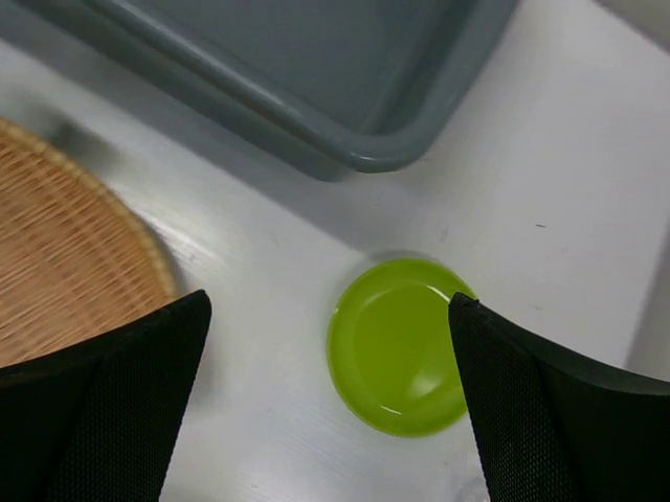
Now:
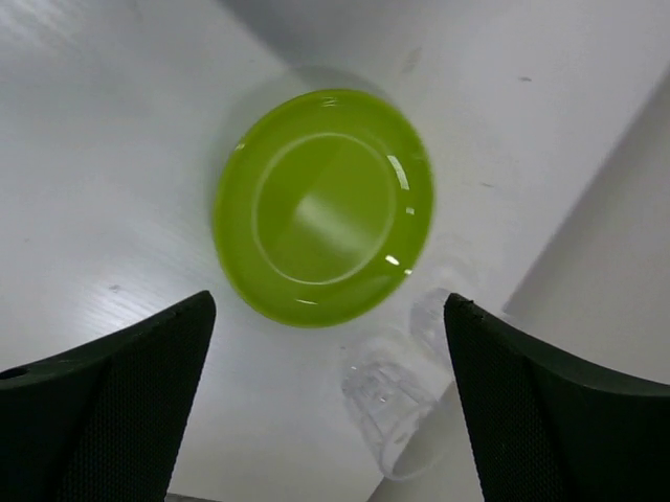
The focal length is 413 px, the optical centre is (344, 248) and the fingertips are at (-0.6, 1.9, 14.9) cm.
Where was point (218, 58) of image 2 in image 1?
[323, 257]
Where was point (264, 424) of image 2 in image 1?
out of view
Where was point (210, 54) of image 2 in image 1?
[318, 257]
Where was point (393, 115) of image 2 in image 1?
[437, 268]
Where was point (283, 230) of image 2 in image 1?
[372, 355]
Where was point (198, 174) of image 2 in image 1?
[315, 324]
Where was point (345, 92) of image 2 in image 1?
[402, 260]
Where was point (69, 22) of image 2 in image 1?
[239, 252]
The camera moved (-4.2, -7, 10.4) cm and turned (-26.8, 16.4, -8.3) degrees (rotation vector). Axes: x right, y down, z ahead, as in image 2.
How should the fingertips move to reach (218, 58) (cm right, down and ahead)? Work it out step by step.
In image 1: (323, 257)
Lens distortion: small, but there's too little parallax to triangulate reliably
Depth: about 20.8 cm
Right of the camera = (x - centre x) * depth / focal length = (218 - 344) * 20.8 / 413 = -6.3 cm
Down from the camera = (y - centre y) * depth / focal length = (58 - 248) * 20.8 / 413 = -9.6 cm
From the fingertips = (right, down, depth) - fingertips = (-6.3, -9.6, 20.8) - (-0.6, 1.9, 14.9) = (-5.7, -11.5, 5.9) cm
Is that point where the fingertips would close? no
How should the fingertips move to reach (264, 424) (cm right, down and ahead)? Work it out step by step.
In image 1: out of view, so can't triangulate
Depth: about 30.0 cm
Right of the camera = (x - centre x) * depth / focal length = (264 - 344) * 30.0 / 413 = -5.8 cm
Down from the camera = (y - centre y) * depth / focal length = (424 - 248) * 30.0 / 413 = 12.8 cm
From the fingertips = (right, down, depth) - fingertips = (-5.8, 12.8, 30.0) - (-0.6, 1.9, 14.9) = (-5.2, 10.9, 15.1) cm
Is that point where the fingertips would close? no
